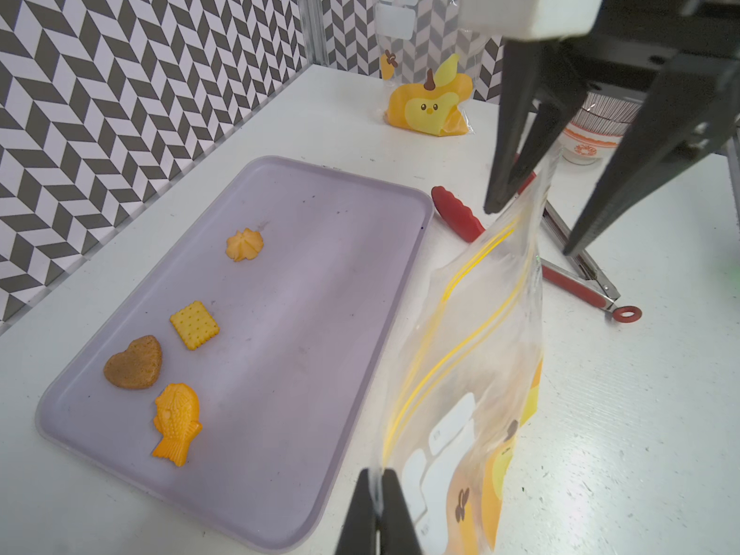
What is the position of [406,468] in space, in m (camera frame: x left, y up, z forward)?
(-0.012, -0.062, 0.108)

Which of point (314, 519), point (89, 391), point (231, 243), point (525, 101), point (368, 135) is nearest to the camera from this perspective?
point (525, 101)

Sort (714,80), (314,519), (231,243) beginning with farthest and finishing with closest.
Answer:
(231,243) > (314,519) > (714,80)

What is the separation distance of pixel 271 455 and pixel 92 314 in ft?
0.85

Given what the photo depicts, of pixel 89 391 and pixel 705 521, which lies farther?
pixel 89 391

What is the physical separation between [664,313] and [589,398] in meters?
0.13

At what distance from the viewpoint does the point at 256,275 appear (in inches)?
14.06

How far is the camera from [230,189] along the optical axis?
0.44 meters

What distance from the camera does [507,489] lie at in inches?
9.64

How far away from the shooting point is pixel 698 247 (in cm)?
38.2

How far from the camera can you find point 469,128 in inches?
20.57

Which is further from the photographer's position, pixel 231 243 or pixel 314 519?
pixel 231 243

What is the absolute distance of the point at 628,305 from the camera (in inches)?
13.32

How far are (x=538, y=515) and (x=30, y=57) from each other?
2.028 feet

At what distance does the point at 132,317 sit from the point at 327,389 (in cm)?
23.4

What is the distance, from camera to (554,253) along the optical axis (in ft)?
1.24

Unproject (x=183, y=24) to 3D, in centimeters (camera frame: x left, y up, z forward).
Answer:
(26.7, 33.7, 45.3)

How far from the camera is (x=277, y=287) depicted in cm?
34.8

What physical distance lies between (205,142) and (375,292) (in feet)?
1.33

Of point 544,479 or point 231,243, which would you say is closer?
point 544,479

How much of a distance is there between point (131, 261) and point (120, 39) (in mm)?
259

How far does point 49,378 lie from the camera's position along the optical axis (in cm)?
29.4

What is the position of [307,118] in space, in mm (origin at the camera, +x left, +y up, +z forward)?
(109, 254, 551)
